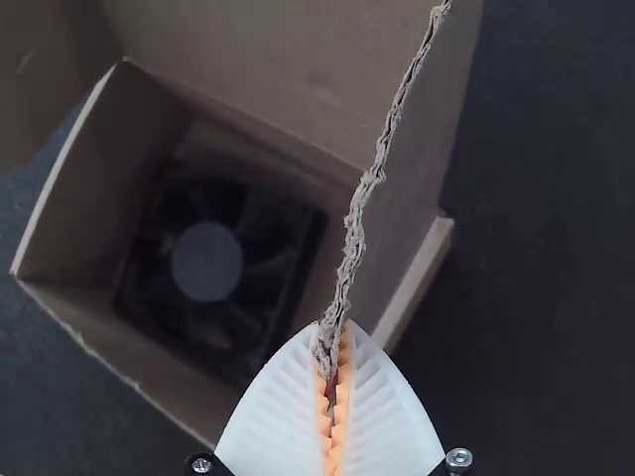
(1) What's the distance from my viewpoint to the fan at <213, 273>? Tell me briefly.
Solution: Relative to the camera, the fan at <213, 273> sits at a depth of 281 mm.
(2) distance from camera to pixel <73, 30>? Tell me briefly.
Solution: The distance from the camera to pixel <73, 30> is 197 mm.
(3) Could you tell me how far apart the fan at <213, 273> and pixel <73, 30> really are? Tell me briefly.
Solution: Measured point to point, the fan at <213, 273> and pixel <73, 30> are 147 mm apart.
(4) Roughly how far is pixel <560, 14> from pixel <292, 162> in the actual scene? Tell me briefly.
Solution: Measured point to point, pixel <560, 14> and pixel <292, 162> are 195 mm apart.
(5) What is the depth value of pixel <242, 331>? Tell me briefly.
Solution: From the viewpoint of this photo, pixel <242, 331> is 280 mm away.
